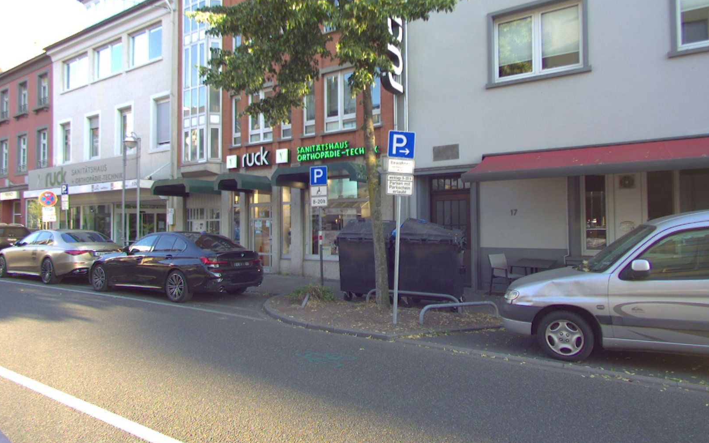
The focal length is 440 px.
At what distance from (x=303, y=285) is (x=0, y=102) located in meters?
24.3

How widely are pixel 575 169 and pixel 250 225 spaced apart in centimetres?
964

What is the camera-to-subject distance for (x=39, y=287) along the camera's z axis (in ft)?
37.3

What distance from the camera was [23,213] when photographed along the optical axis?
2717cm

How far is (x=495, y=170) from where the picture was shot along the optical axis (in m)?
8.30

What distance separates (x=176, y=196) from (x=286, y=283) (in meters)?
6.12

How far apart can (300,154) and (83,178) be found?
1008 centimetres

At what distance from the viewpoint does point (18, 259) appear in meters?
12.6

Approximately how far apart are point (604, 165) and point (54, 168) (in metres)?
22.9

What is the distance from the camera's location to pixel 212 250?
8945 mm

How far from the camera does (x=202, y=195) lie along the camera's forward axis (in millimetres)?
15221

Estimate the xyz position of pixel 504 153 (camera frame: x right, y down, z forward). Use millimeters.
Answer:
(3286, -1449, 9782)

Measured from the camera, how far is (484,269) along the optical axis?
10.2 meters

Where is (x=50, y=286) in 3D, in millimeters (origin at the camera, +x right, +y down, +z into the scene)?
(-8193, 1695, 11501)

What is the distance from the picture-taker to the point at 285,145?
13.2m

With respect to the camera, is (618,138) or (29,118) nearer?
(618,138)

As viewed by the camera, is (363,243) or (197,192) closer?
(363,243)

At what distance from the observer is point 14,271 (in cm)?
1275

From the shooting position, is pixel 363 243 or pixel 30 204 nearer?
pixel 363 243

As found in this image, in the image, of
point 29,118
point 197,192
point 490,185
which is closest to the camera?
point 490,185

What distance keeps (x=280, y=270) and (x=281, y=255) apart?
1.42 feet

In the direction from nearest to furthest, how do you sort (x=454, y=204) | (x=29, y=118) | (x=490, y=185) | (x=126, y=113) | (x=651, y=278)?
(x=651, y=278) → (x=490, y=185) → (x=454, y=204) → (x=126, y=113) → (x=29, y=118)

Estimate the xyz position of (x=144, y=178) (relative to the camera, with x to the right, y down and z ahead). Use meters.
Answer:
(-8.22, -1.64, 16.82)
